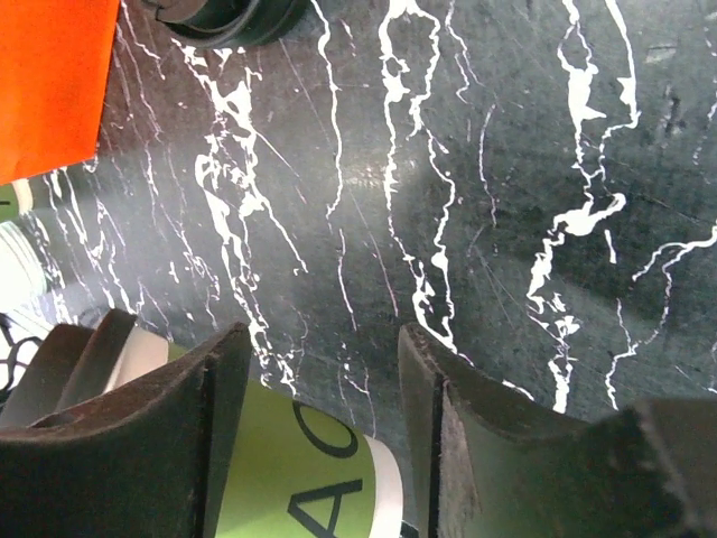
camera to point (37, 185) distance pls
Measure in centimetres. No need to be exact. 43cm
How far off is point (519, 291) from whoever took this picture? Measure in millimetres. 183mm
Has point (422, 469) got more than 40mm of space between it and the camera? Yes
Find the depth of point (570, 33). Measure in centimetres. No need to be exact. 14cm
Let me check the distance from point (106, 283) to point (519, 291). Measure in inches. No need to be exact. 14in
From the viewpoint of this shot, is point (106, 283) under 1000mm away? Yes
